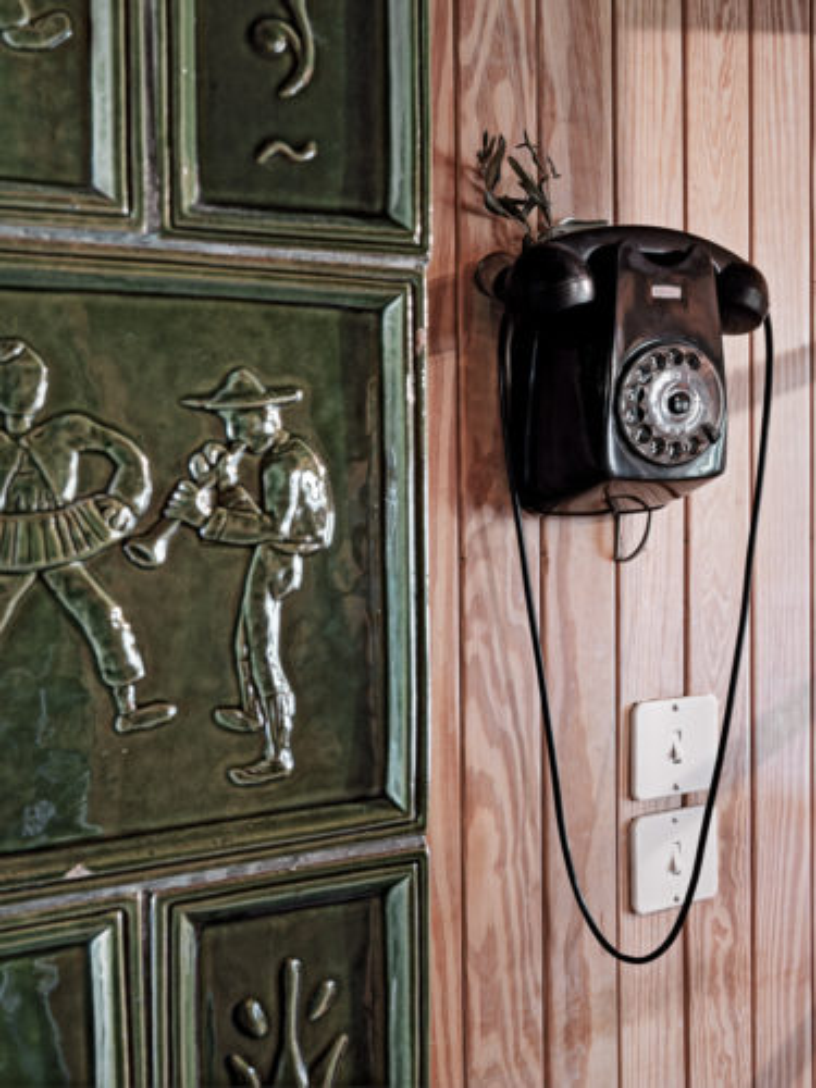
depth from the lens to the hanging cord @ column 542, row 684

46.3 inches

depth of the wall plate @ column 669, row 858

49.3 inches

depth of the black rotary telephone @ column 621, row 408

44.1 inches

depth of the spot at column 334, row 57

36.7 inches

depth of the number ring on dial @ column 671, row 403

44.7 inches

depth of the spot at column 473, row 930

46.6 inches

